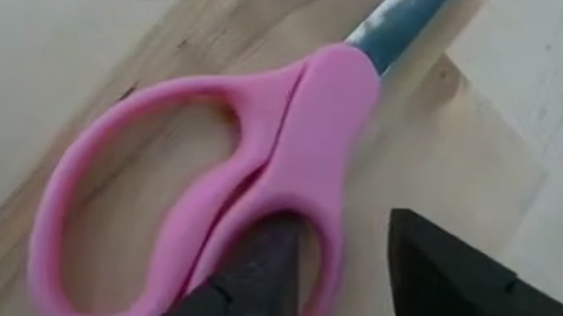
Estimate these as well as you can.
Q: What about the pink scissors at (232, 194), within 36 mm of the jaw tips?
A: Yes.
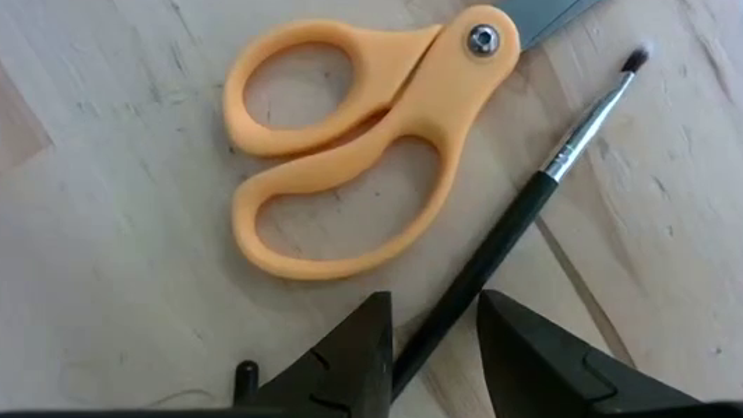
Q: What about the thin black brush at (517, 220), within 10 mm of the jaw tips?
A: No.
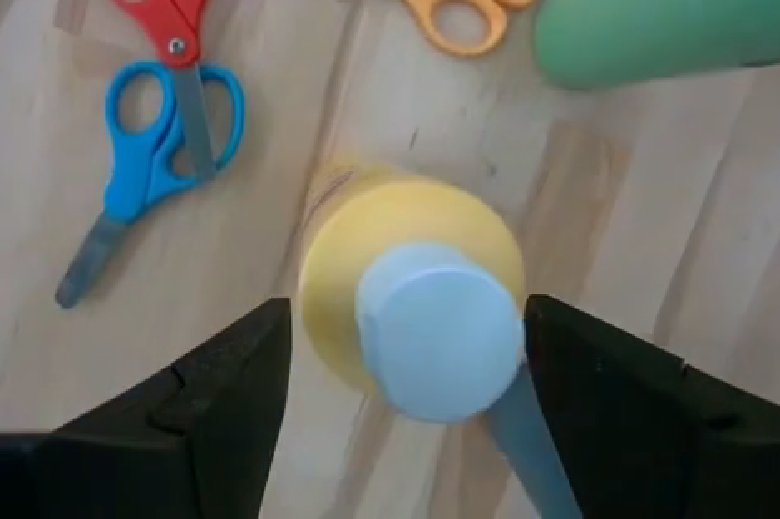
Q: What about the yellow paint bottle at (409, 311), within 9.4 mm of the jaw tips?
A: No.
